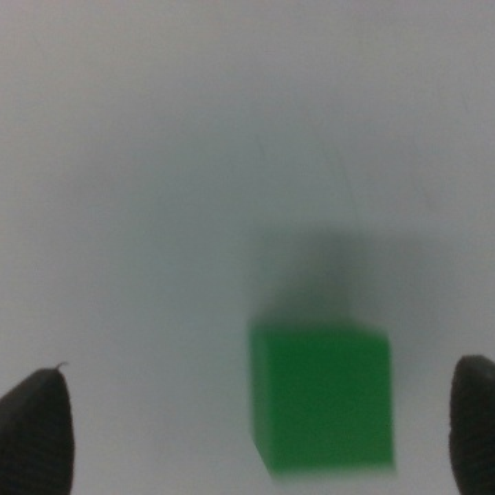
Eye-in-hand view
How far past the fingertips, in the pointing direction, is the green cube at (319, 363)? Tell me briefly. 10.4 cm along the approach axis.
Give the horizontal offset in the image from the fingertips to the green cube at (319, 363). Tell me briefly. About 2.6 cm right.
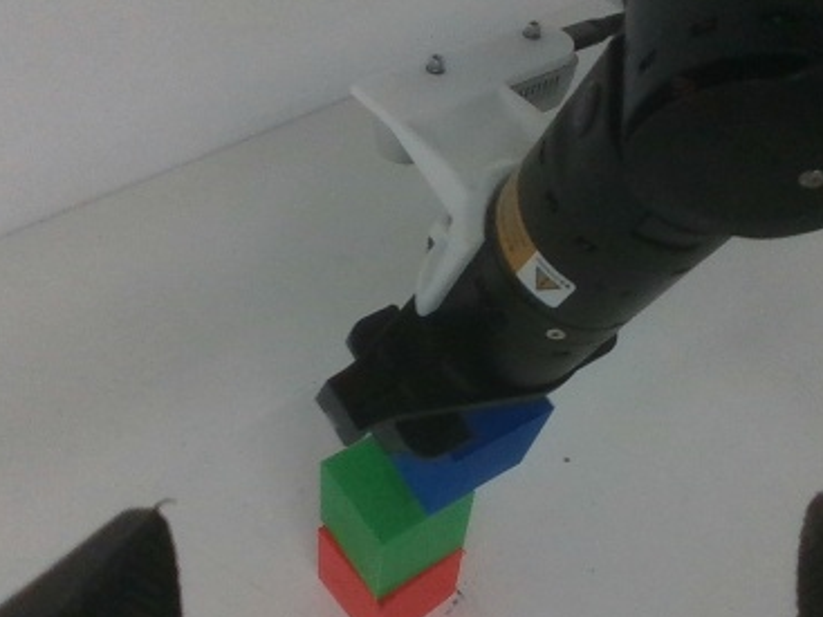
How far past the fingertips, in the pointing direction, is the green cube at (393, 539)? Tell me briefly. 26.2 cm along the approach axis.
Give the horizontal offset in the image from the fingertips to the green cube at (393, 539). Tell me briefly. About 2.9 cm left.
